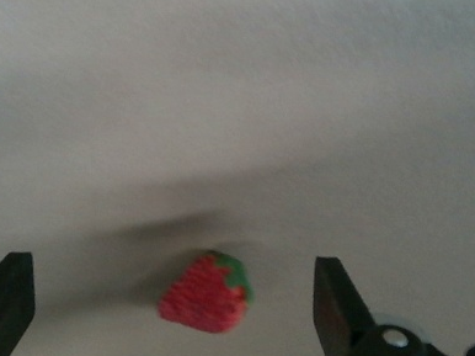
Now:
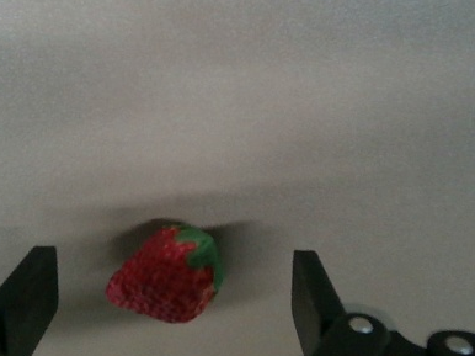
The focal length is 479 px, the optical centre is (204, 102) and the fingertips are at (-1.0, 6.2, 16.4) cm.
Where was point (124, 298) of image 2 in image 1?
[174, 313]
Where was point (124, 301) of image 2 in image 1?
[174, 315]
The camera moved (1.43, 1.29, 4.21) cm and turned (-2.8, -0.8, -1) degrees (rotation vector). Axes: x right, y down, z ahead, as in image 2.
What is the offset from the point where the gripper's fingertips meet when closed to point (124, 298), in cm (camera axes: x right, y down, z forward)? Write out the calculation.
In image 1: (174, 313)
Lens distortion: small
With the camera's turn undone = (174, 313) rotated by (2.8, 0.8, 1) degrees = (178, 285)
Shift in x = 178 − 124 = 54 px
Pixels from centre = 178 − 204 = -26 px
Depth = (focal length × move right − pixels from centre × move ahead) ÷ shift = (479 × 1.43 − (-26) × 4.21) ÷ 54 = (684.97 − (-109.46)) ÷ 54 = 794.43 ÷ 54 = 14.7 cm
Right of the camera = (x − centre x) × depth ÷ focal length = (124 − 204) × 14.7 ÷ 479 = -2.5 cm
Down from the camera = (y − centre y) × depth ÷ focal length = (298 − 102) × 14.7 ÷ 479 = 6.0 cm
From the fingertips = (right, down, depth) − fingertips = (-2.5, 6.0, 14.7) − (-1.0, 6.2, 16.4) = (-1.5, -0.2, -1.7) cm
Between the fingers? yes
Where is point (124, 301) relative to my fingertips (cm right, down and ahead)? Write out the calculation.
In image 1: (174, 315)
Lens distortion: small
With the camera's turn undone = (174, 315) rotated by (2.8, 0.8, 1) degrees = (178, 287)
Shift in x = 178 − 124 = 54 px
Pixels from centre = 178 − 204 = -26 px
Depth = (focal length × move right − pixels from centre × move ahead) ÷ shift = (479 × 1.43 − (-26) × 4.21) ÷ 54 = (684.97 − (-109.46)) ÷ 54 = 794.43 ÷ 54 = 14.7 cm
Right of the camera = (x − centre x) × depth ÷ focal length = (124 − 204) × 14.7 ÷ 479 = -2.5 cm
Down from the camera = (y − centre y) × depth ÷ focal length = (301 − 102) × 14.7 ÷ 479 = 6.1 cm
From the fingertips = (right, down, depth) − fingertips = (-2.5, 6.1, 14.7) − (-1.0, 6.2, 16.4) = (-1.5, -0.1, -1.7) cm
Between the fingers? yes
